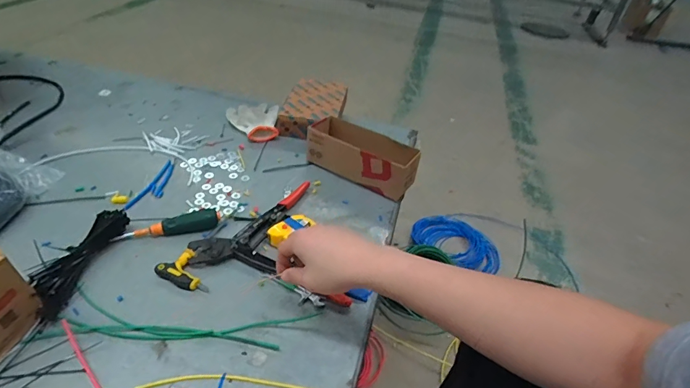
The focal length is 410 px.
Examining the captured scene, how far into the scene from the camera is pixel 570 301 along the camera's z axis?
1.265ft

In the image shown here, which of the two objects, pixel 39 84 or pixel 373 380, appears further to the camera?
pixel 39 84

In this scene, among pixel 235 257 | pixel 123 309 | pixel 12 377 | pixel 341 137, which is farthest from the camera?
pixel 341 137

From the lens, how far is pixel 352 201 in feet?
2.653

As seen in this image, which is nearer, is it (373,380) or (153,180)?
(153,180)

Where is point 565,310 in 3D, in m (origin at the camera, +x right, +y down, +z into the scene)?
(0.207, 0.110, 0.382)

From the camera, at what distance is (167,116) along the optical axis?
1020 mm

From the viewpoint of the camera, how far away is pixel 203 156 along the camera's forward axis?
34.97 inches

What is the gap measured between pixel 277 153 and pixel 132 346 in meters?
0.511

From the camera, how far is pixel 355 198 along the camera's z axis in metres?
0.815

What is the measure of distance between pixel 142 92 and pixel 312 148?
0.557m

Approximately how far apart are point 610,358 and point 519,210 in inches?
52.66

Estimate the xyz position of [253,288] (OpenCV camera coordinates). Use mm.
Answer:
(-139, 143, 616)

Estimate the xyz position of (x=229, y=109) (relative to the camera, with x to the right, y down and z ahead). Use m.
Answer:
(-0.299, -0.218, 1.046)

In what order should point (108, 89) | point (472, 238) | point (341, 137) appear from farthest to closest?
point (472, 238), point (108, 89), point (341, 137)

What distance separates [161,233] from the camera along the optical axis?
681mm

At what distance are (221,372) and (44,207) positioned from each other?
0.481m

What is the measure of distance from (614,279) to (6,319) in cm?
159.1

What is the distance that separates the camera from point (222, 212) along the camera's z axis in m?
0.747

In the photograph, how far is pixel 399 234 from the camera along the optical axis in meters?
1.400

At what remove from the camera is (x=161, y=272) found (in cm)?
61.0

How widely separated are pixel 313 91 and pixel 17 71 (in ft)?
2.808

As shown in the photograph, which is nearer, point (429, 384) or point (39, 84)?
point (429, 384)
